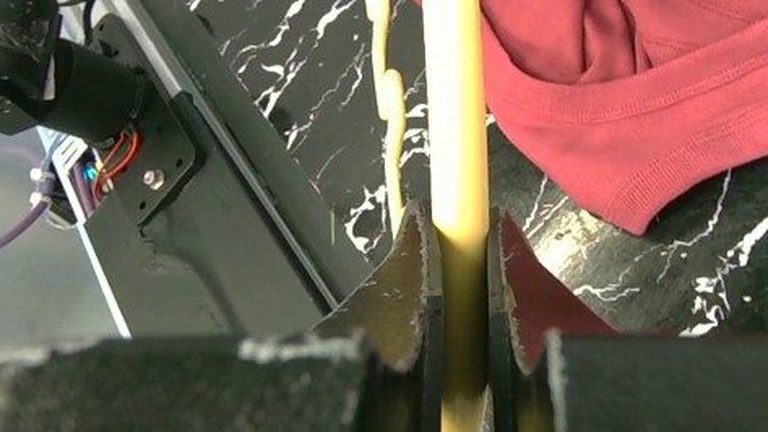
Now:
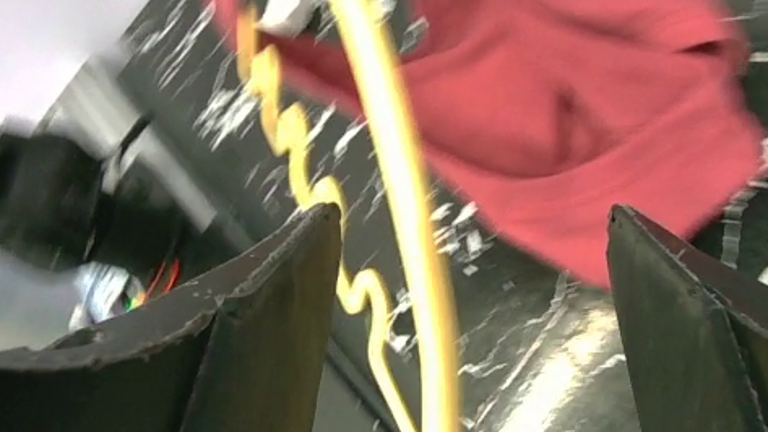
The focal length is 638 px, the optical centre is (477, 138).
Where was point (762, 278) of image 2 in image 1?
[757, 229]
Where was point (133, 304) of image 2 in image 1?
[94, 168]
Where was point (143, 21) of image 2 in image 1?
out of view
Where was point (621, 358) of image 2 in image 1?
[591, 290]
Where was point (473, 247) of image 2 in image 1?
hidden
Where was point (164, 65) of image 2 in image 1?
out of view
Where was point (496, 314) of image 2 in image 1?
hidden
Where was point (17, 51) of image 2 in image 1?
out of view
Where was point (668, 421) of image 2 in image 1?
on the gripper
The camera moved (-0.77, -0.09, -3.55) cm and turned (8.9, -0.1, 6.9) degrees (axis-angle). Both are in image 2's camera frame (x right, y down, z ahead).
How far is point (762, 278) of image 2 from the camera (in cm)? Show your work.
Same point in image 1: (757, 229)
Lens distortion: small
Corrected for the turn = (757, 229) rotated by (-8.9, 0.1, -6.9) degrees = (782, 297)
Parallax in x = 782 − 762 = 20 px
Pixels from centre = 782 − 477 = 305 px
Depth = (focal length × move right − pixels from centre × move ahead) / parallax = (638 × (-0.77) − 305 × (-3.55)) / 20 = (-491.26 − (-1082.75)) / 20 = 591.49 / 20 = 29.6 cm
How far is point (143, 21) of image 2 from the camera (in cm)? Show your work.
Same point in image 1: out of view, so can't triangulate
Estimated depth ≈ 67.9 cm
